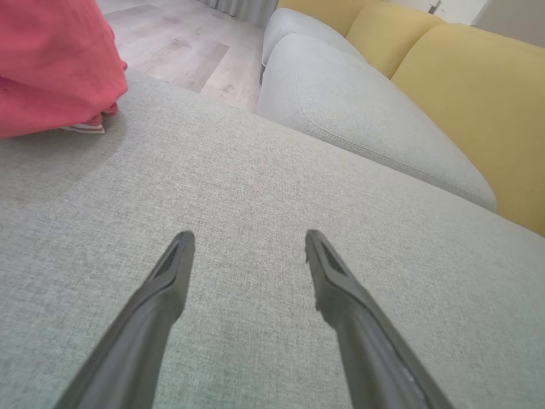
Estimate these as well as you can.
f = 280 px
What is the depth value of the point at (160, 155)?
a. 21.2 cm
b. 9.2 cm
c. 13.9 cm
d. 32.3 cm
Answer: a
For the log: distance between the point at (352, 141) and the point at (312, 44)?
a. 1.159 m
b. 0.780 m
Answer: b
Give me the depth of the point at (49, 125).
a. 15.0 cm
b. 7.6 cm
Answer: a
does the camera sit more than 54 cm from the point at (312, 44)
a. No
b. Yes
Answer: b
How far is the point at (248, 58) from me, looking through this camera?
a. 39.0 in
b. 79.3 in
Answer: b
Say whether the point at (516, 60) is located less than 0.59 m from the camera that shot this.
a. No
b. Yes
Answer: a
